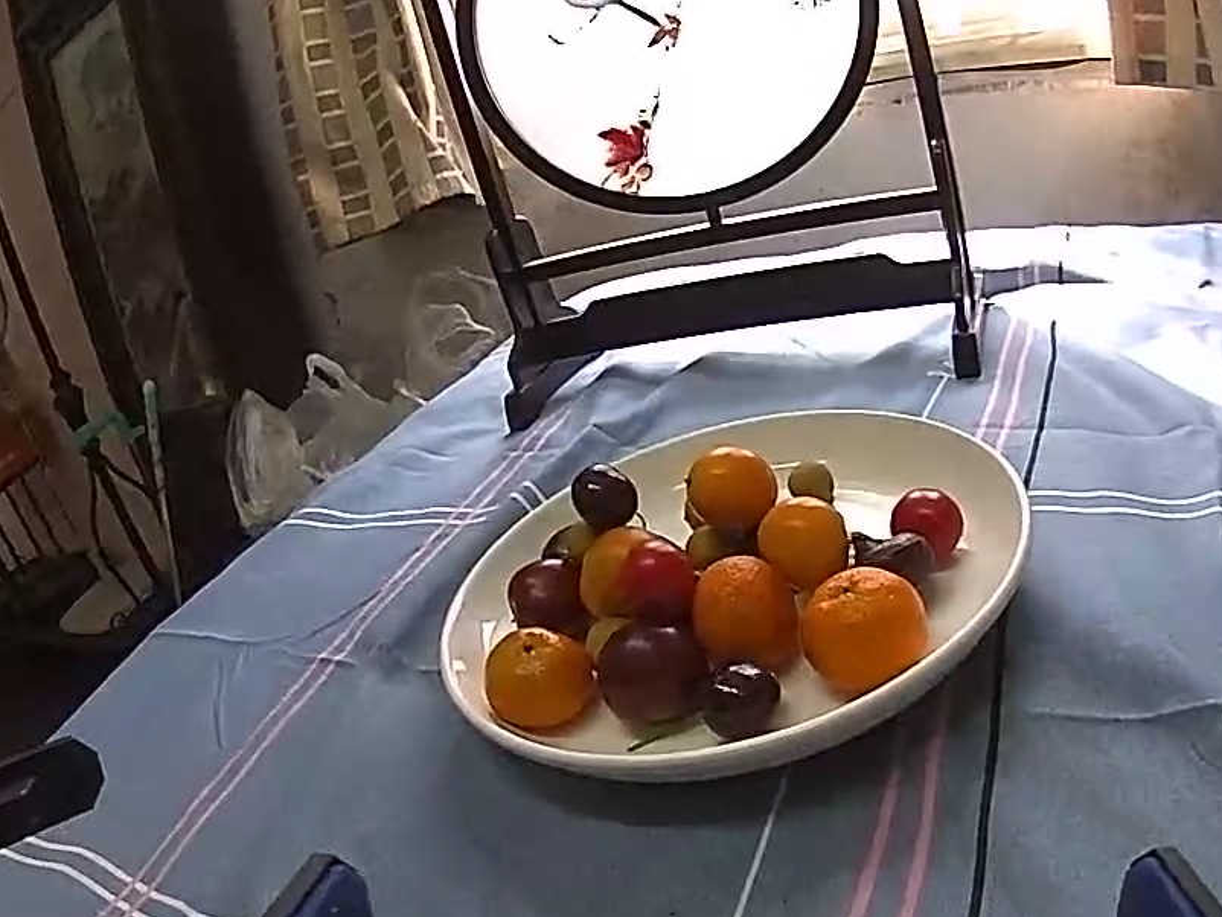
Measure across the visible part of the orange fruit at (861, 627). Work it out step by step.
True size ≈ 4.5 cm
Endpoints: (806, 655), (921, 598)
Size in pixels = √((921 - 806)² + (655 - 598)²) = 128 px
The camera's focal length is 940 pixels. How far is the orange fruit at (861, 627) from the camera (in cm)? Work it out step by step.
Distance = focal length × true size / size in pixels = 940 × 4.5 / 128 = 33.0 cm
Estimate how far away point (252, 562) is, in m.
0.59
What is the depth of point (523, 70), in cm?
59.9
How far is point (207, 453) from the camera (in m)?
1.64
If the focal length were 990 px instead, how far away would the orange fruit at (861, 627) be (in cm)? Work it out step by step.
Distance = focal length × true size / size in pixels = 990 × 4.5 / 128 = 34.8 cm
